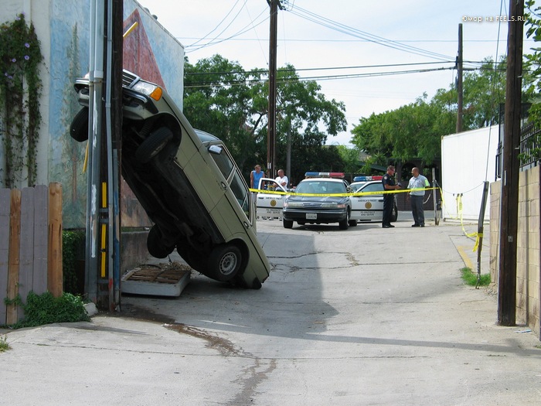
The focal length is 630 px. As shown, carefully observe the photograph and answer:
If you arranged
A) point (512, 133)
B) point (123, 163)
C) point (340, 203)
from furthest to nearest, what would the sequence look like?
point (340, 203) > point (123, 163) > point (512, 133)

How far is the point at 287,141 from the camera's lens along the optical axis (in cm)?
5497

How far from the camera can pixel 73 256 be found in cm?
875

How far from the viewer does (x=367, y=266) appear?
43.1 feet

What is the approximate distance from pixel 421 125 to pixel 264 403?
4643 cm

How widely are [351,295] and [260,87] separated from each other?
136 feet

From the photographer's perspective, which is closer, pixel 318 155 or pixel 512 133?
pixel 512 133

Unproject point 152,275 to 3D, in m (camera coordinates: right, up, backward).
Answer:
(-1.93, -1.19, -10.23)

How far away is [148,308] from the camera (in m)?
9.02

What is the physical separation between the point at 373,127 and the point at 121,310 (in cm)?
4805

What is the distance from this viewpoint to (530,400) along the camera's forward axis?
16.1ft

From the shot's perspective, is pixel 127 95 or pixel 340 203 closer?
pixel 127 95

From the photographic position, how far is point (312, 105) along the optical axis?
52344mm

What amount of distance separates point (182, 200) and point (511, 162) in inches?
182

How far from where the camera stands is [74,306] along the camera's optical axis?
24.8 ft

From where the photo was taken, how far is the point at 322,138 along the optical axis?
5806cm

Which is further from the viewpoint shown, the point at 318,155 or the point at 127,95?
the point at 318,155

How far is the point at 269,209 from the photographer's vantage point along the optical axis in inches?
846

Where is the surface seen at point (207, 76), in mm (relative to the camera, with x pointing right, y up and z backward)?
(-5242, 10485, -52031)

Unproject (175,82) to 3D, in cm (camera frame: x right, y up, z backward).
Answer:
(-264, 336, -1744)

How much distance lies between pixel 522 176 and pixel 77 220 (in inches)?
299

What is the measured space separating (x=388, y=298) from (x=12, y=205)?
6091mm

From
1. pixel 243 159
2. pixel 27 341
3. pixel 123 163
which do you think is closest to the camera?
pixel 27 341
